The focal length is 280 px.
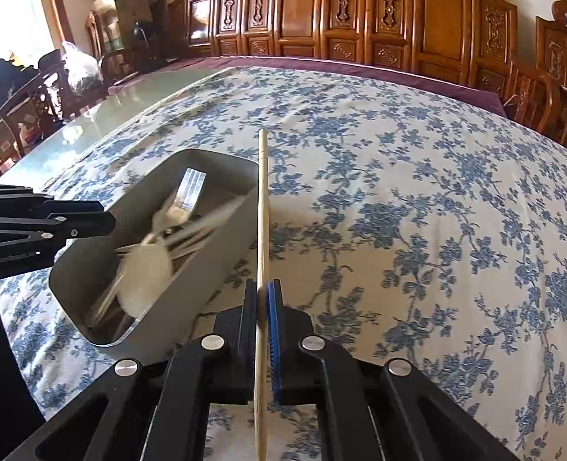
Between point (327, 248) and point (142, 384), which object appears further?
point (327, 248)

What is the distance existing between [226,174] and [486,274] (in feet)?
0.93

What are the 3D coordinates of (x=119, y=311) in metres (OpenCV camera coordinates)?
(-0.144, 0.074, 0.208)

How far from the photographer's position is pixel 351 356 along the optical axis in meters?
0.07

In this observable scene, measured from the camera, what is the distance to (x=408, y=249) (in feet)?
0.78

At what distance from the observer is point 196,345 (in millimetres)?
76

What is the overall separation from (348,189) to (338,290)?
128 millimetres

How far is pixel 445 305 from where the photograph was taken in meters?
0.20

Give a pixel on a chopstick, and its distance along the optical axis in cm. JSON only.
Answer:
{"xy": [262, 205], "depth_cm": 14.5}

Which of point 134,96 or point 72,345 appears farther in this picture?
point 134,96

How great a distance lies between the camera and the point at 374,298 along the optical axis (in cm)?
20.9

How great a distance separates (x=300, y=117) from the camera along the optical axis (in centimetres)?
43.0

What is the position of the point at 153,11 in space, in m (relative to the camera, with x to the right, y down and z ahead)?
(-0.924, -1.620, 1.394)

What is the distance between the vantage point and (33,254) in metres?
0.10

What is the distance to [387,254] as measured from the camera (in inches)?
9.31

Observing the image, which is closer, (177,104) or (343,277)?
(343,277)

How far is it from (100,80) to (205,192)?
179.9cm

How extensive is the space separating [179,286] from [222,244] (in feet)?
0.16
